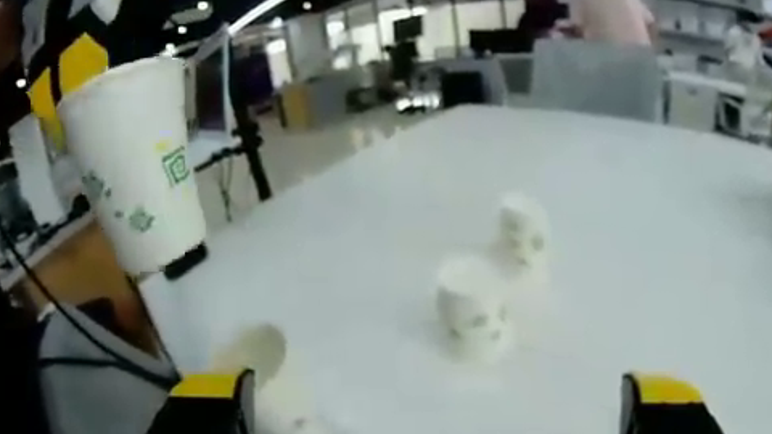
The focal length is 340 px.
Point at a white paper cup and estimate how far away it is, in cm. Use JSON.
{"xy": [472, 296], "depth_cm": 25.4}
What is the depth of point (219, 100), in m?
0.57
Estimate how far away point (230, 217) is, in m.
0.65
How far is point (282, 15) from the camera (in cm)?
474.5
